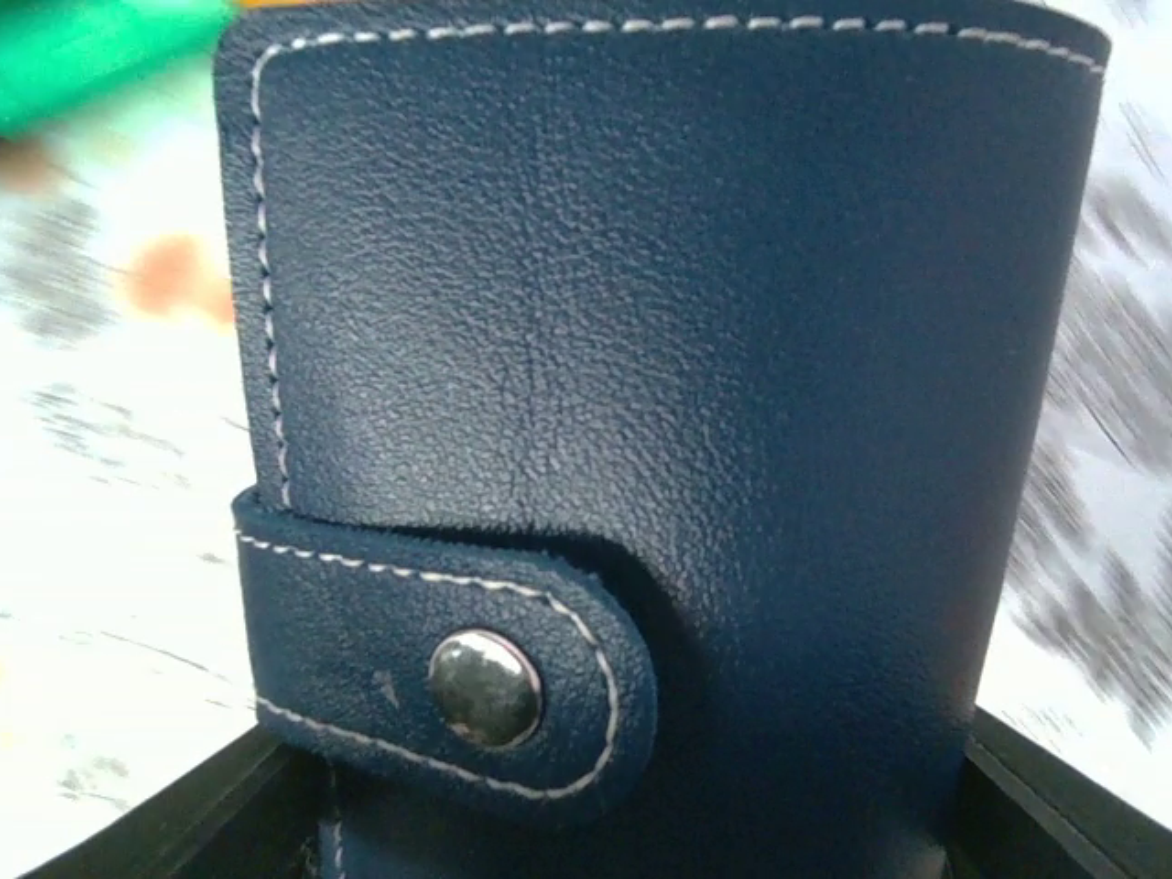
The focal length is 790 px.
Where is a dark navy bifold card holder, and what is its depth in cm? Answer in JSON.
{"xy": [654, 238], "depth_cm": 5.3}
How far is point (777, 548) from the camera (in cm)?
5.7
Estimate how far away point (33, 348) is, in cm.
32.4
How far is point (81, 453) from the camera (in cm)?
30.2
